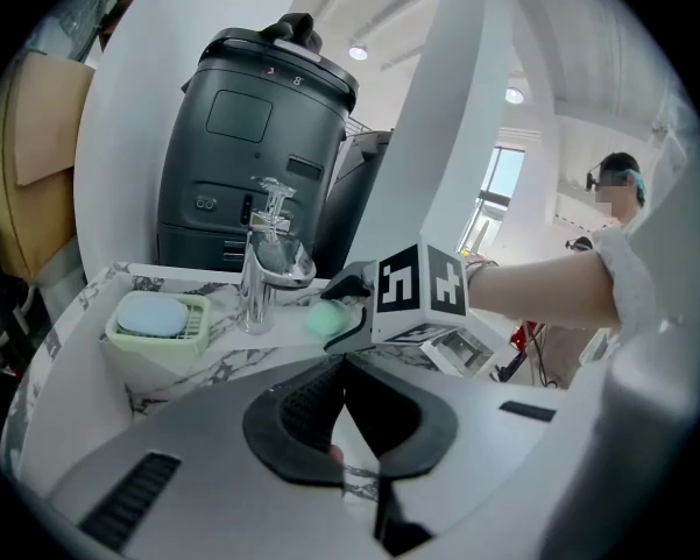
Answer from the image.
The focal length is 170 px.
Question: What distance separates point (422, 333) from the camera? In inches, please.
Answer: 5.5 inches

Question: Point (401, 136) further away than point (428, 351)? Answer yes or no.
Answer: yes

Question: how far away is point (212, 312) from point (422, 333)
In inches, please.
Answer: 9.5 inches

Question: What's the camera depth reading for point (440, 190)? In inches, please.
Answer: 13.4 inches

